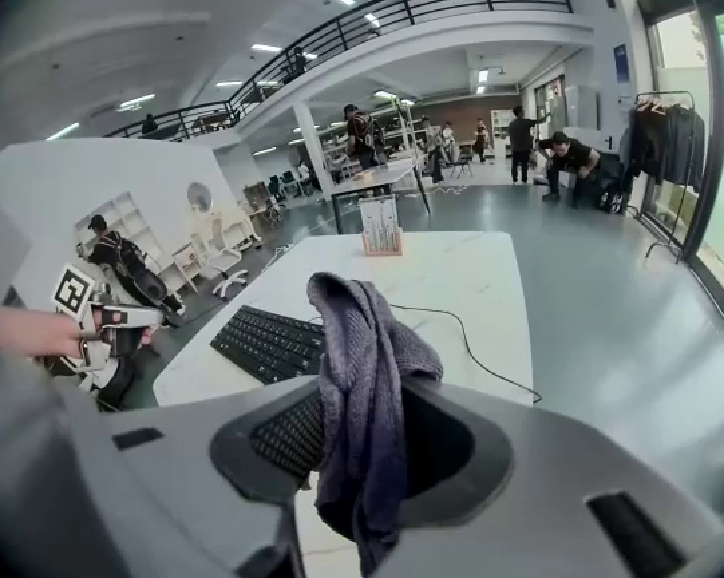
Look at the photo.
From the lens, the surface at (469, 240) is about 45.6 centimetres away.
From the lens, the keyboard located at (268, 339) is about 34.9 centimetres away.
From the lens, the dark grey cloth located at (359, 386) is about 8.9 centimetres away.
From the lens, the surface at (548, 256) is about 130.7 centimetres away.
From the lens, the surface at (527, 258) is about 135.4 centimetres away.
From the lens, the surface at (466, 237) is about 46.6 centimetres away.
